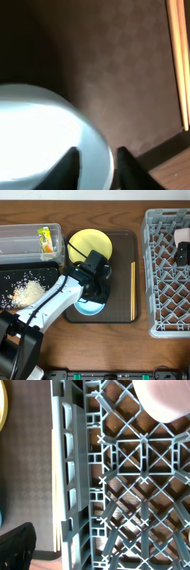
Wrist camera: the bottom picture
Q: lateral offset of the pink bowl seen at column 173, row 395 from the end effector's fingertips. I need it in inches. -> Probably 2.4 inches right.
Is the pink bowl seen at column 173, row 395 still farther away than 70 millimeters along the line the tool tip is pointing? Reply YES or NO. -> YES
